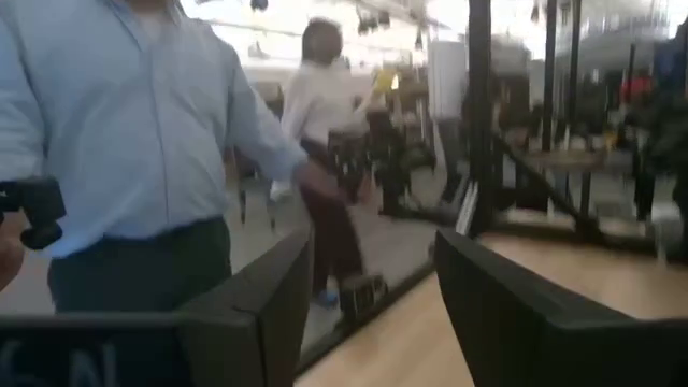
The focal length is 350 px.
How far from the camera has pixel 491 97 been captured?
2.298 feet

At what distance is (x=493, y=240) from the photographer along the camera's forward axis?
0.750 metres

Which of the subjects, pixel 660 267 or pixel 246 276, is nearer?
pixel 246 276

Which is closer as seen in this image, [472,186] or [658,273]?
[658,273]

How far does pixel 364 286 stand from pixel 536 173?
0.454 metres

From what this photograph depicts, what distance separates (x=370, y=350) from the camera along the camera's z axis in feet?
1.391

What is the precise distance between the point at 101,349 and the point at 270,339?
0.036 meters

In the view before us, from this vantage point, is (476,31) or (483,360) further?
(476,31)

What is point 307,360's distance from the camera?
413 mm

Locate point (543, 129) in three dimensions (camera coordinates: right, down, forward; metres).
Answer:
(1.181, -0.367, 2.030)

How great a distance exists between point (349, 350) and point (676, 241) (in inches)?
22.90

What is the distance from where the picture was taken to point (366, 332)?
462 millimetres

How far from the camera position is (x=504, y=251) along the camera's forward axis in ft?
2.244

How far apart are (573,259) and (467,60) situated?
0.428m

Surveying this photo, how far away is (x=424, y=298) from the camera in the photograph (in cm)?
53.7

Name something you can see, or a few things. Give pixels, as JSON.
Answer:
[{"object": "light blue shirt", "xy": [141, 140]}]

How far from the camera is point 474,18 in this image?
2.251 ft

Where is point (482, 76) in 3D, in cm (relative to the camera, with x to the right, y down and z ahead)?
(28.1, -23.1, 69.5)
